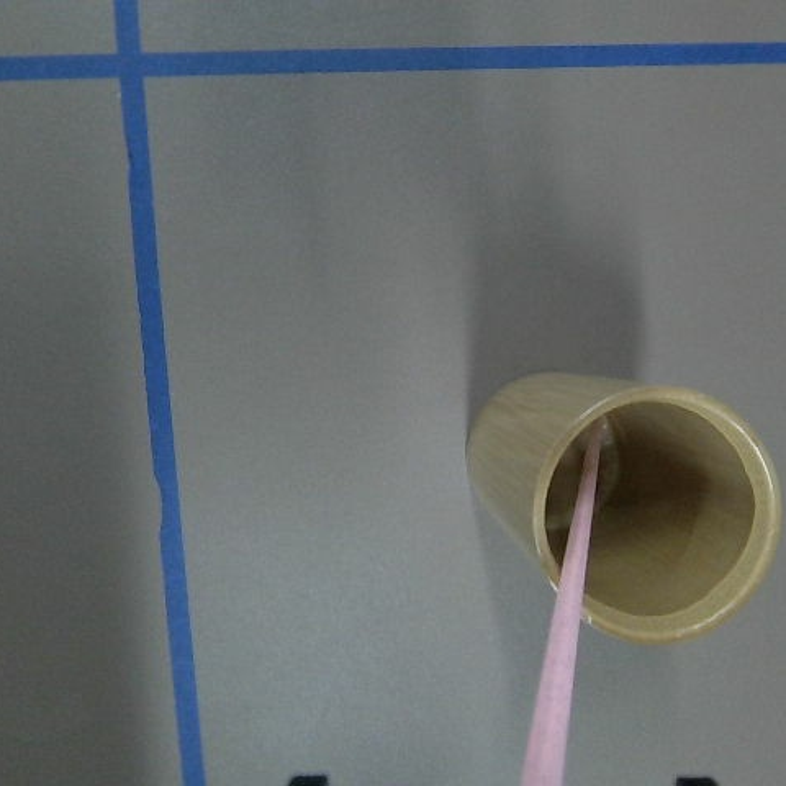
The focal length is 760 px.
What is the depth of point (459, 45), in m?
0.34
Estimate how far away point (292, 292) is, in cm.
34.2
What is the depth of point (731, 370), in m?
0.37
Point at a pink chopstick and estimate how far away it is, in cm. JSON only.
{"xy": [546, 745], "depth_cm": 17.1}
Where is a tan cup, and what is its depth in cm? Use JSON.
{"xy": [688, 503], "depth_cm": 28.4}
